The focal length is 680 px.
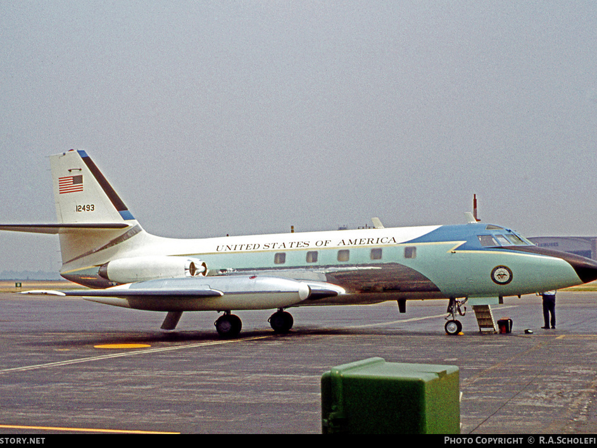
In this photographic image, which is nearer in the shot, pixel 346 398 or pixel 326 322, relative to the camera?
pixel 346 398

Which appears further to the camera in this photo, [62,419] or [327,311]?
[327,311]

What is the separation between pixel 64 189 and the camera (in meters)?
26.3

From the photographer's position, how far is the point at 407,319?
30.4 metres

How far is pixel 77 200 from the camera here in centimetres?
2602

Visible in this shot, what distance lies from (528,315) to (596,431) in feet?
85.9

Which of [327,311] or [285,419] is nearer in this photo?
[285,419]

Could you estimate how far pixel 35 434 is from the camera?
7.64 meters

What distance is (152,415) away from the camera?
8760 mm

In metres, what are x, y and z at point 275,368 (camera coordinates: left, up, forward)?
(0.47, -2.87, 13.58)

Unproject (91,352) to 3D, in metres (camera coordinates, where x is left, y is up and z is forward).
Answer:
(5.35, -3.31, 17.63)

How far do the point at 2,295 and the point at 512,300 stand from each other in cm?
5550

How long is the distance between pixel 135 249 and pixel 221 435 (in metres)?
18.9

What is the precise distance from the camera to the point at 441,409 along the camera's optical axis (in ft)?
14.3

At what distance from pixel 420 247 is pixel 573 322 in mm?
8650

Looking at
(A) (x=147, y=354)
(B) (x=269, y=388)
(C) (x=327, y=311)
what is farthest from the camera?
(C) (x=327, y=311)

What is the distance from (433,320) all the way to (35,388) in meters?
21.1

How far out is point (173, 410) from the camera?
9.12m

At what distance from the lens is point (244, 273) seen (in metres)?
23.7

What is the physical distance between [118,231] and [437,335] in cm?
1242

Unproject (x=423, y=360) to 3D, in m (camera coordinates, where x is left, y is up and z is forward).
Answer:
(-2.61, -2.85, 14.35)

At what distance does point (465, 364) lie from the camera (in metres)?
13.7

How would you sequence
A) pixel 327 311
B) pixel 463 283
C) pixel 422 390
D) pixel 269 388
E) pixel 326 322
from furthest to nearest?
pixel 327 311, pixel 326 322, pixel 463 283, pixel 269 388, pixel 422 390
